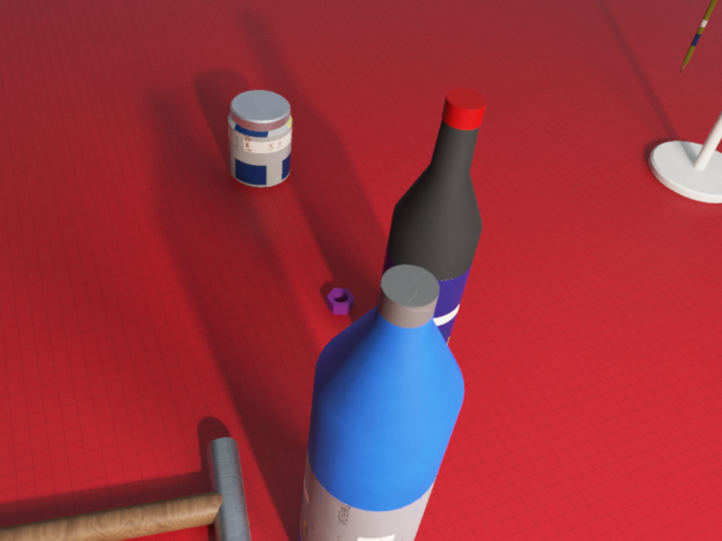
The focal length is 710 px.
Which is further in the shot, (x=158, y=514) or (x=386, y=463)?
(x=158, y=514)

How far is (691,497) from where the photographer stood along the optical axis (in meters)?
0.647

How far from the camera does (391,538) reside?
472mm

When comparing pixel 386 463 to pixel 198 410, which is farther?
pixel 198 410

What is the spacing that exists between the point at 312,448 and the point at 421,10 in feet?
3.486

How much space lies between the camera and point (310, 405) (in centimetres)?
67.4

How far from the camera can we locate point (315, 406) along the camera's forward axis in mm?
414

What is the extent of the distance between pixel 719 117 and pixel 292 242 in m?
0.598

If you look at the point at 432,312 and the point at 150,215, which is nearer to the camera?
the point at 432,312

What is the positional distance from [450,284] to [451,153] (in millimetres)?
122

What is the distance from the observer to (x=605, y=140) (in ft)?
3.483

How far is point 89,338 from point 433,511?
37.0 centimetres

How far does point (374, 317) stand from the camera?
1.227ft

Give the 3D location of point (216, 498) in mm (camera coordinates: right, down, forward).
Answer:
(-116, 183, 571)

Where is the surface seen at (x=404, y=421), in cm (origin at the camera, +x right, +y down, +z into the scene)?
(2.3, 8.1, 38.2)

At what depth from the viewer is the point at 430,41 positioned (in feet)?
4.033

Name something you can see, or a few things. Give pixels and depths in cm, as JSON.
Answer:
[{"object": "nut", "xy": [338, 306], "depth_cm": 75.0}, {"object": "bottle", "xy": [380, 417], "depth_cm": 38.1}, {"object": "jar", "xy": [260, 138], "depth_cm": 83.8}]

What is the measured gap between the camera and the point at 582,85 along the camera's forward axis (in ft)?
3.854
